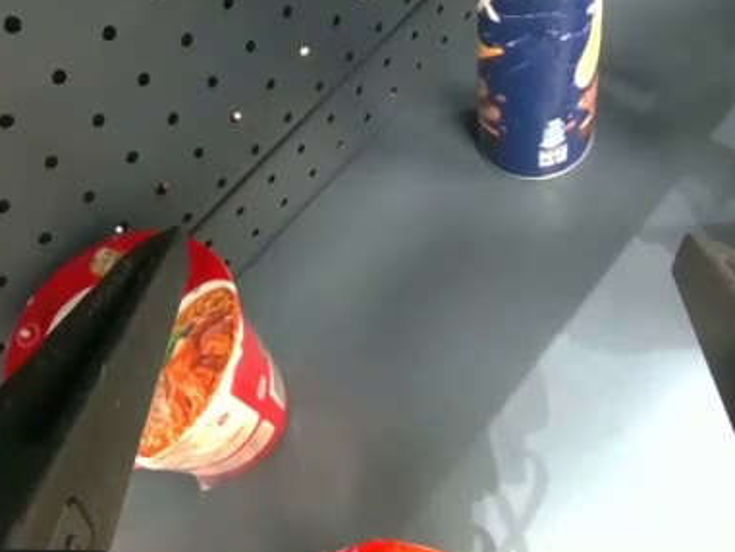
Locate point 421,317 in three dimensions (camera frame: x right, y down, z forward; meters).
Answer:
(0.028, 0.021, 0.320)

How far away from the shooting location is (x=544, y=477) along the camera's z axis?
0.274m

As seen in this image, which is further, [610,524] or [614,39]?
[614,39]

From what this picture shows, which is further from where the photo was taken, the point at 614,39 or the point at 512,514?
the point at 614,39

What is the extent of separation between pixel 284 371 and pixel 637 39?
0.293 meters

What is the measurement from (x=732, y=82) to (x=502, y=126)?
0.147 metres

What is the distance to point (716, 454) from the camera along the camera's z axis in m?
0.268

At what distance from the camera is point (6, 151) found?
10.45 inches

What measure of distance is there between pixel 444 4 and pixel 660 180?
168 millimetres

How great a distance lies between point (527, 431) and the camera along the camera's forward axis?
28.5 cm

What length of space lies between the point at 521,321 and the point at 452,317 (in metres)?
0.034

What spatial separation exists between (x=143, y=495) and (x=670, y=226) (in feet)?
0.967

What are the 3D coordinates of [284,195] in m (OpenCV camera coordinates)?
(-0.049, -0.048, 0.382)

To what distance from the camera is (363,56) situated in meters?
0.366

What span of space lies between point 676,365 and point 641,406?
26 millimetres

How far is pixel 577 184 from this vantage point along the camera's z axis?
1.119 ft

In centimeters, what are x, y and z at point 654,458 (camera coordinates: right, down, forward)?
(12.7, 8.0, 27.1)

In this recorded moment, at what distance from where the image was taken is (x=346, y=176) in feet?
1.219

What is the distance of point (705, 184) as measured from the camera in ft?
1.082

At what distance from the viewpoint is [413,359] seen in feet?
1.019
